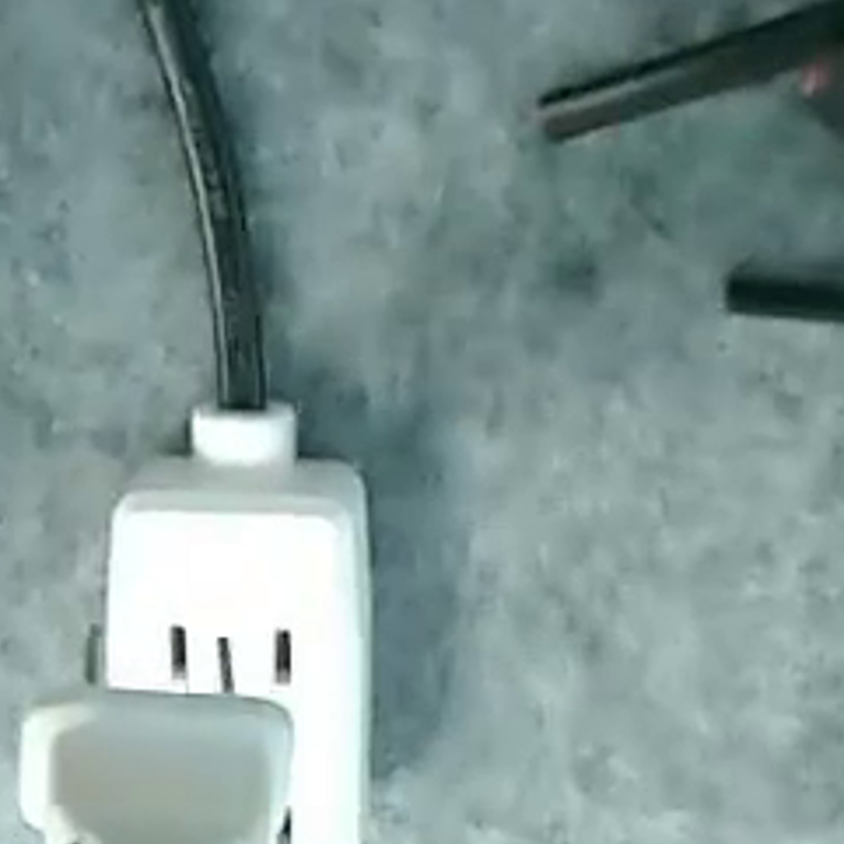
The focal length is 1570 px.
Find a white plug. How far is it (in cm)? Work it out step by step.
Position in the image: (236, 537)
Edge pixels: (103, 649), (369, 649)
Apparent span = 369 − 103 = 266 px
Actual span ≈ 3.0 cm
Depth = focal length × actual span ÷ apparent span = 1570 × 3.0 ÷ 266 = 17.7 cm
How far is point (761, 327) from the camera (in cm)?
17.5
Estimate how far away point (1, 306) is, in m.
0.181
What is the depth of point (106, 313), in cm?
18.0
